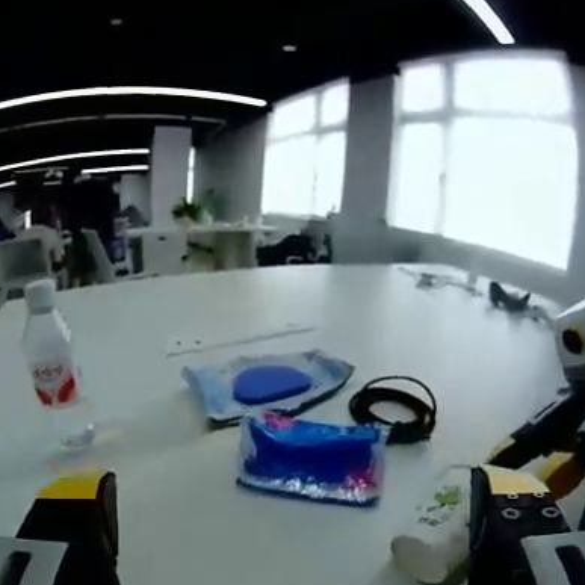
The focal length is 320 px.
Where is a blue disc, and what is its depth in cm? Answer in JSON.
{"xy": [263, 383], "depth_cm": 41.8}
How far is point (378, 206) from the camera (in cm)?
280.9
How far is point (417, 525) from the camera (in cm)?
18.7
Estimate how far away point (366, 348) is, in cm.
57.4
